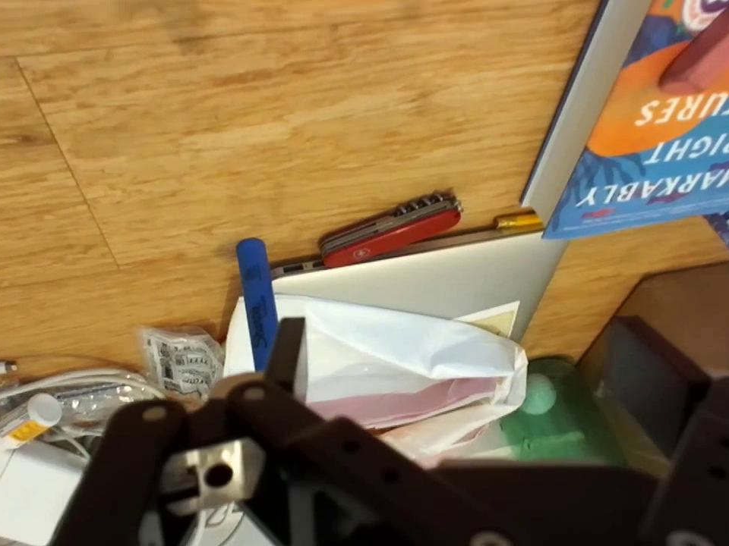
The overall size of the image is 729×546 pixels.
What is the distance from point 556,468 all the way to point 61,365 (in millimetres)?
375

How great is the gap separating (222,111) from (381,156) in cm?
9.0

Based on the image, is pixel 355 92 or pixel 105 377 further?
pixel 105 377

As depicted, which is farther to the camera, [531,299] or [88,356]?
[531,299]

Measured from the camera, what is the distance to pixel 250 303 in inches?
11.92

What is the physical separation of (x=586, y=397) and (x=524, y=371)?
0.11m

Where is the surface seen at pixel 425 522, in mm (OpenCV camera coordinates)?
(8, 33, 73)

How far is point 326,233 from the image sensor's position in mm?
343

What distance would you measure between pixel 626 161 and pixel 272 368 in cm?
26.1

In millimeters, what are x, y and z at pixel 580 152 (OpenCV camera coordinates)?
(115, -64, 299)

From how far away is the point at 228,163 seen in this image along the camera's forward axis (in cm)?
28.5

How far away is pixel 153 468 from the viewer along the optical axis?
0.09m

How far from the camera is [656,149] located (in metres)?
0.31

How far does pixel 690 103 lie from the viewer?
0.958 ft

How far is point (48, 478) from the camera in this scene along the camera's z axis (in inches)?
15.98

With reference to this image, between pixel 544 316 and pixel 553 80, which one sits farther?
pixel 544 316

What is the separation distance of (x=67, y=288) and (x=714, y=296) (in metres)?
0.49

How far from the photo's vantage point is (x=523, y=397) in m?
0.50

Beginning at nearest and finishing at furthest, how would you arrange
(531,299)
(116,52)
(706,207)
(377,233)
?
(116,52) < (377,233) < (706,207) < (531,299)

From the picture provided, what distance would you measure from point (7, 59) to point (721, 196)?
15.74 inches

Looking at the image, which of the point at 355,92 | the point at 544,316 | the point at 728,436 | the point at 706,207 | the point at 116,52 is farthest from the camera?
the point at 544,316

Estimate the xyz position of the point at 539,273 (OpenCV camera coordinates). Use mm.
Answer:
(129, 0, 413)

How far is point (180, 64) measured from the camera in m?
0.24
